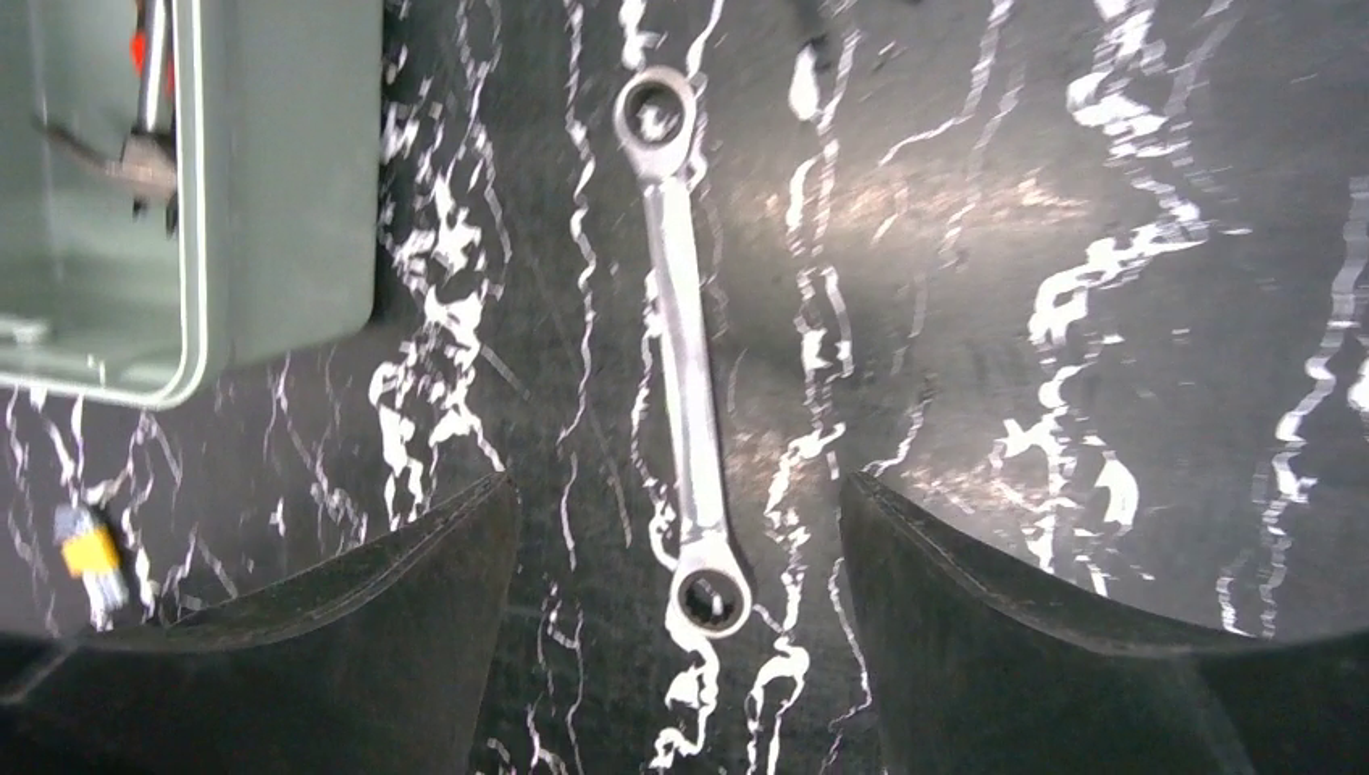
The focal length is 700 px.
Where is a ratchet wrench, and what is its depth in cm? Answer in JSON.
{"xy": [653, 112], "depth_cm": 27.9}
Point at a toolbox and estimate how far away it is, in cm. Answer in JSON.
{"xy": [149, 299], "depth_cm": 34.6}
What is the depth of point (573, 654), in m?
0.330
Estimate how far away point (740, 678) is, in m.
0.313
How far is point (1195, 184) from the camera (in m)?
0.241
